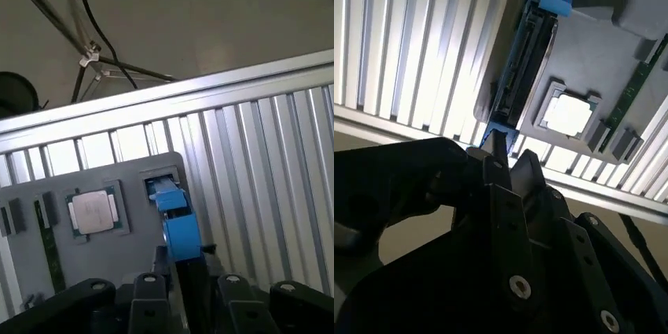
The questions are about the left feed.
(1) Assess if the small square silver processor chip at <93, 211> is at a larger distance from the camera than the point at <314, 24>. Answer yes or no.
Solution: no
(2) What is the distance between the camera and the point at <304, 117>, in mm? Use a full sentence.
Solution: The point at <304, 117> sits 347mm from the camera.
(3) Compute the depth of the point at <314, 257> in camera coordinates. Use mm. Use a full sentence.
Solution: The point at <314, 257> has a depth from the camera of 351mm.
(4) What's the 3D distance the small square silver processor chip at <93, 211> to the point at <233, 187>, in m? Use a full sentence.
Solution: The estimated distance from the point at <233, 187> to the small square silver processor chip at <93, 211> is 0.155m.
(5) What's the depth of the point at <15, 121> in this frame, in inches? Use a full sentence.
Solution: The depth of the point at <15, 121> is 13.2in.
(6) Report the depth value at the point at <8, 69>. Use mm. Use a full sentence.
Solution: The point at <8, 69> lies at roughly 1116mm from the camera.
